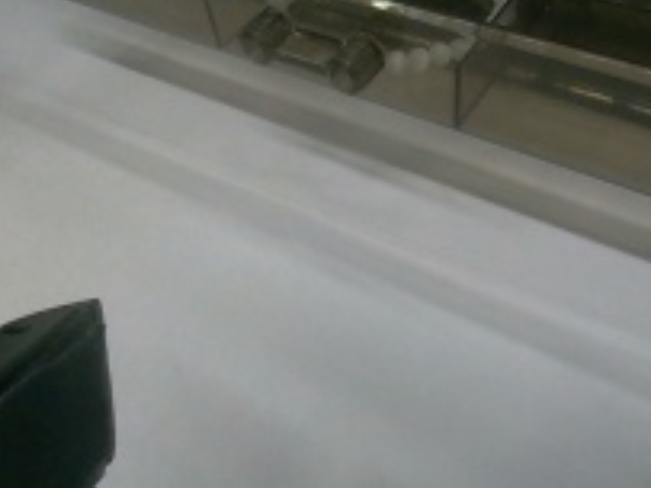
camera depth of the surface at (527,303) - 0.17 m
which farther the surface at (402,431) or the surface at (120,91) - the surface at (120,91)
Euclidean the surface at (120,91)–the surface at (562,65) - 0.16 m
